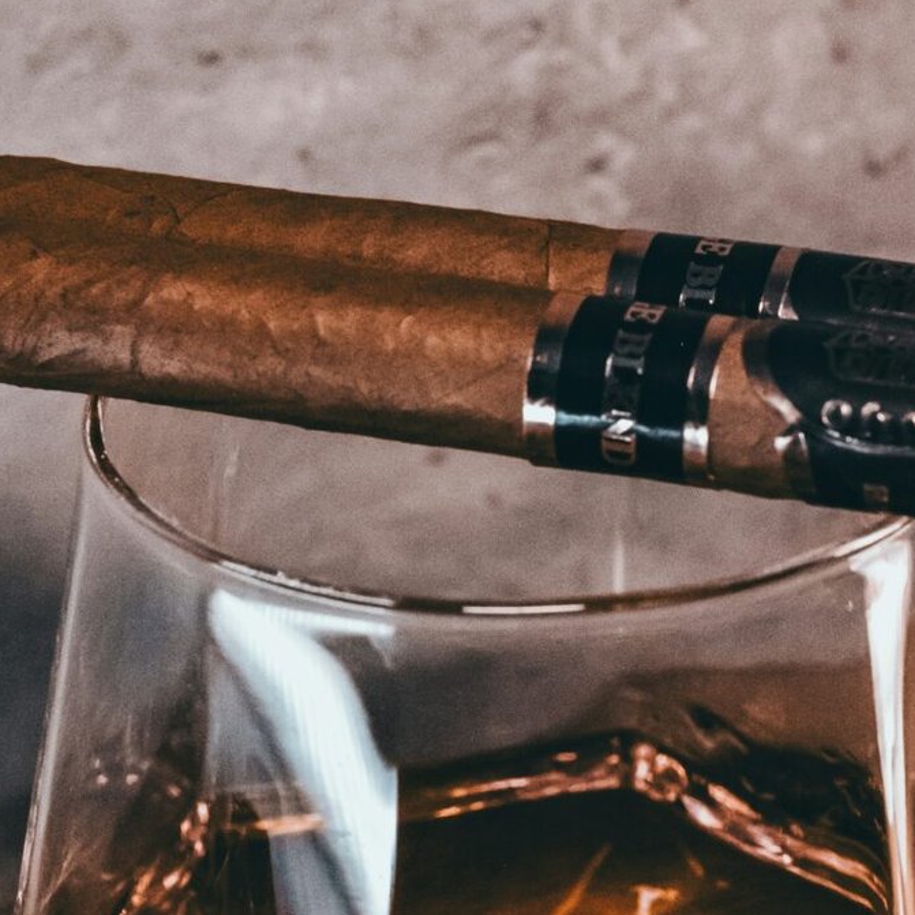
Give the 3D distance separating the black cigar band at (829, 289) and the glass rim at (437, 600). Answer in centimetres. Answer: 4.6 cm.
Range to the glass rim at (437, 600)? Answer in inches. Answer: 12.8 in.
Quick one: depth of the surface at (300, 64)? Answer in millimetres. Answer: 469 mm.
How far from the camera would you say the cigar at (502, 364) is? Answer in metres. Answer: 0.341 m.
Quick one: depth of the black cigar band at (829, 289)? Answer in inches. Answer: 13.5 in.
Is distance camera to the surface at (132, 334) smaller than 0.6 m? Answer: Yes.
